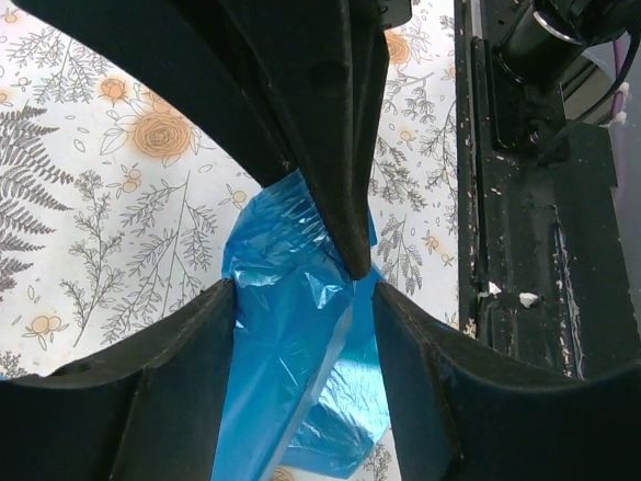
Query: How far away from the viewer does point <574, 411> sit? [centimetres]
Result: It's about 4 centimetres away.
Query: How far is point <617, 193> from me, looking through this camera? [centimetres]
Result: Estimated at 38 centimetres.
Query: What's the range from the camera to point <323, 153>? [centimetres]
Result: It's roughly 11 centimetres from the lens.
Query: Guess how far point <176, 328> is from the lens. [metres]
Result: That's 0.10 metres.
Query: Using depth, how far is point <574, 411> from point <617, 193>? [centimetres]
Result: Looks like 41 centimetres.
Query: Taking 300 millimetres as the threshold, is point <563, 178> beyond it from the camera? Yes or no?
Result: yes
